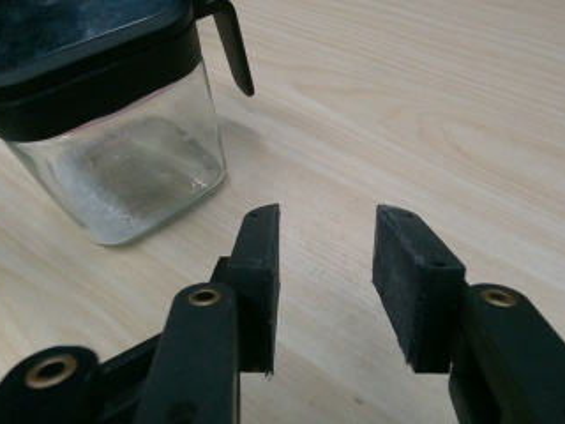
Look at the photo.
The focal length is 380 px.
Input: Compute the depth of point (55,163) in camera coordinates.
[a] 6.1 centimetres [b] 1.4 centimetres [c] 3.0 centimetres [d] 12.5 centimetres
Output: d
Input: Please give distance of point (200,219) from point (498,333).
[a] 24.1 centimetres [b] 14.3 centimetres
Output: b
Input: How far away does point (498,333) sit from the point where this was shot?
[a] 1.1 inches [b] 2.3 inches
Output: b
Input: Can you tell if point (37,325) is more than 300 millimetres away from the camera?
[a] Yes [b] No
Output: b
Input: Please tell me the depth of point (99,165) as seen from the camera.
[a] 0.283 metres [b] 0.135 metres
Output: b
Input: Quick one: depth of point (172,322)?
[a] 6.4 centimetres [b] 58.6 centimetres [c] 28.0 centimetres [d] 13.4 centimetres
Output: a
